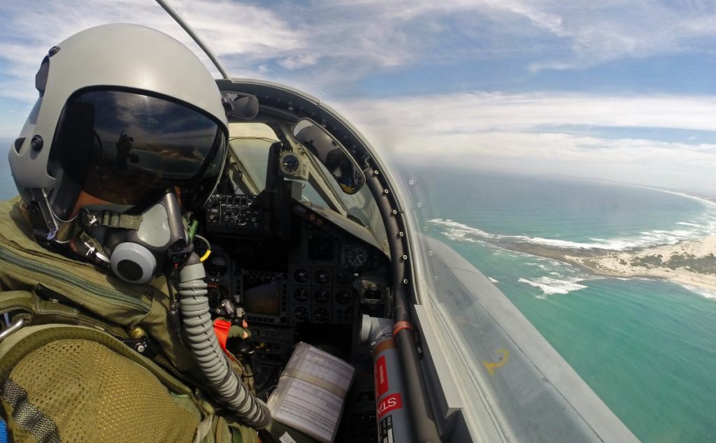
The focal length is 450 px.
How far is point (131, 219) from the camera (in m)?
0.57
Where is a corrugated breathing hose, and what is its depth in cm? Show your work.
Location: (212, 348)
Edge pixels: (179, 272), (252, 426)
Size in pixels = sqrt((252 - 179)^2 + (426 - 272)^2) = 170 px
True size: about 24.4 cm
Depth = focal length * true size / size in pixels = 450 * 24.4 / 170 = 64.6 cm
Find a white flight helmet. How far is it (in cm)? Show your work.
Location: (120, 122)
Edge pixels: (10, 158), (219, 92)
Size in pixels = sqrt((219 - 10)^2 + (158 - 92)^2) = 219 px
True size: about 27.0 cm
Depth = focal length * true size / size in pixels = 450 * 27.0 / 219 = 55.5 cm
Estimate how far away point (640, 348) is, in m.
0.45
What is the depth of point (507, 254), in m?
0.67
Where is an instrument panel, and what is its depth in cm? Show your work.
Location: (289, 273)
Edge pixels: (205, 235), (383, 309)
Size in pixels = sqrt((383 - 205)^2 + (309 - 235)^2) = 193 px
True size: about 56.1 cm
Depth = focal length * true size / size in pixels = 450 * 56.1 / 193 = 130.8 cm
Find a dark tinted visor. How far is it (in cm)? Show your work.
Location: (138, 147)
Edge pixels: (56, 133), (222, 161)
Size in pixels = sqrt((222 - 56)^2 + (161 - 133)^2) = 168 px
True size: about 21.0 cm
Depth = focal length * true size / size in pixels = 450 * 21.0 / 168 = 56.2 cm
